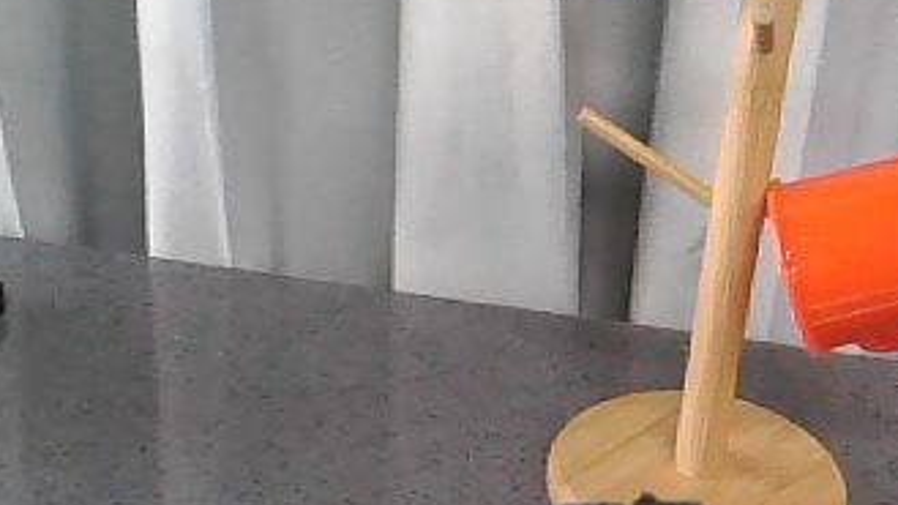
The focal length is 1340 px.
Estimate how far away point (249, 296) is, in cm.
70.5
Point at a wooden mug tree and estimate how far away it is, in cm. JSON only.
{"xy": [697, 443], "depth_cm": 57.3}
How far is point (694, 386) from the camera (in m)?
0.563
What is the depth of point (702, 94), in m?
0.664
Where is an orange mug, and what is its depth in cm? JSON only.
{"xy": [872, 241], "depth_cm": 50.1}
